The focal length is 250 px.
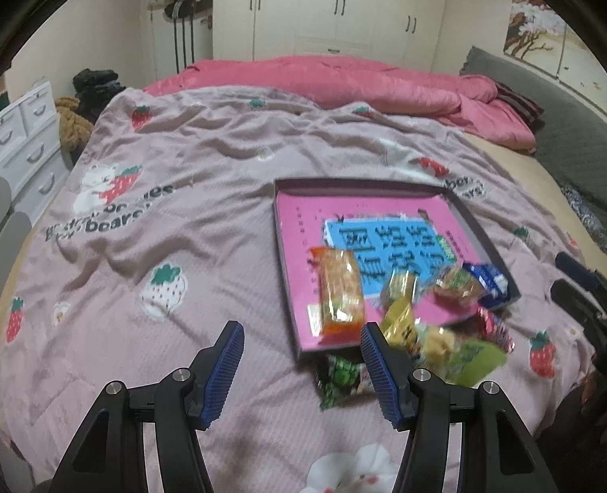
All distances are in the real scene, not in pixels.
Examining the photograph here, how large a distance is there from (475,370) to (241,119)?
54.8 centimetres

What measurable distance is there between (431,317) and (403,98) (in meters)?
0.751

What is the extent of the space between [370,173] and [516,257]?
1.012 feet

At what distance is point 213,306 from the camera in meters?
0.218

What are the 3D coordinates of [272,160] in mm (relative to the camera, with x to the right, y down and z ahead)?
(-51, -145, 394)

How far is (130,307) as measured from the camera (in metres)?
0.204

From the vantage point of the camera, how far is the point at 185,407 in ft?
0.192

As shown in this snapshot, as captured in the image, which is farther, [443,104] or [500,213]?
[443,104]

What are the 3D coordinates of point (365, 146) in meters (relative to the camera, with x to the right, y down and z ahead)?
(0.118, -0.194, 0.439)

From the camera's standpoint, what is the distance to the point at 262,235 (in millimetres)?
284

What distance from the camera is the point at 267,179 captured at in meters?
0.350

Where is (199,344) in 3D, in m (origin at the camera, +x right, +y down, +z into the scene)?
(-0.092, 0.084, 0.189)

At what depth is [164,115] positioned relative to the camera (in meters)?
0.439

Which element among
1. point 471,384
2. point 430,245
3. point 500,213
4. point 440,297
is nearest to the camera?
point 471,384

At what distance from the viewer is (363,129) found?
0.494 metres

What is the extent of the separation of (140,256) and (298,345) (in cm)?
20.1

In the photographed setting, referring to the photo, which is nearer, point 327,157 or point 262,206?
point 262,206

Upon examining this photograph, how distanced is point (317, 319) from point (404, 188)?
0.259m

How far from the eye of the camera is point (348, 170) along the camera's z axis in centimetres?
40.6

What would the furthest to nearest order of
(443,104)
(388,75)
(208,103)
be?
(388,75) → (443,104) → (208,103)

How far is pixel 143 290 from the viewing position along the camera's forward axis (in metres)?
0.221

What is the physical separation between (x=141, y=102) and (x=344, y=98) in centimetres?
54.0
